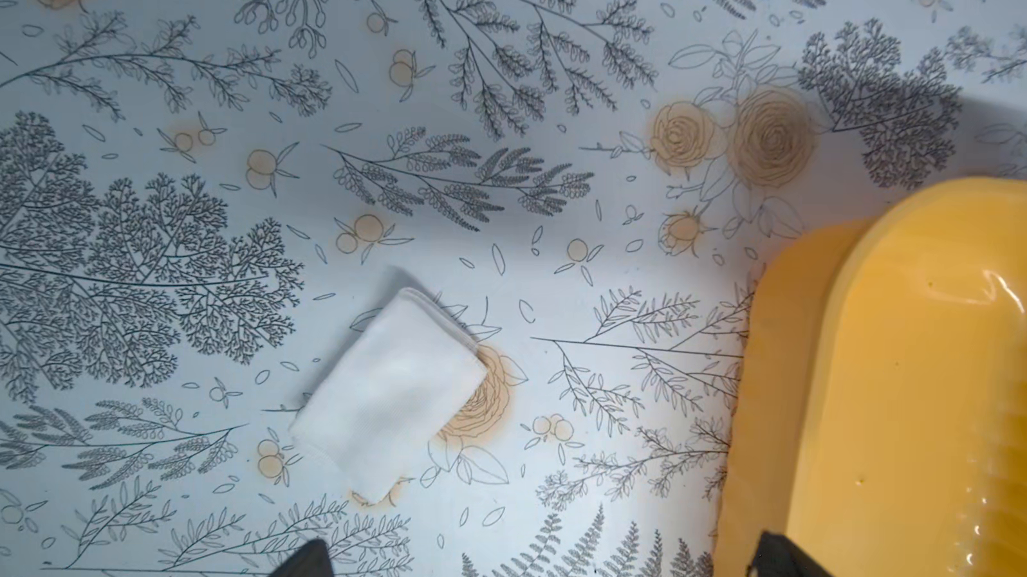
### If I'm looking through this camera, how far away is the folded white cloth seen at (391, 392)? Roughly is fine. Reply in plain English.
Around 177 mm.

### Please estimate the real-world length of the folded white cloth seen at (391, 392), taking its longest visible dimension. Roughly is fine. Reply in plain English.
About 76 mm.

### Compute the depth of the yellow tray seen at (986, 395) in camera coordinates. Roughly is fine. Reply in plain English.
I'd say 213 mm.

### What's the actual width across the folded white cloth seen at (391, 392)? Roughly is fine. Reply in plain English.
Around 50 mm, I'd say.

### Measure the folded white cloth seen at (391, 392) to the yellow tray seen at (986, 395), straight line. Roughly is fine. Reply in plain English.
Best guess: 282 mm.

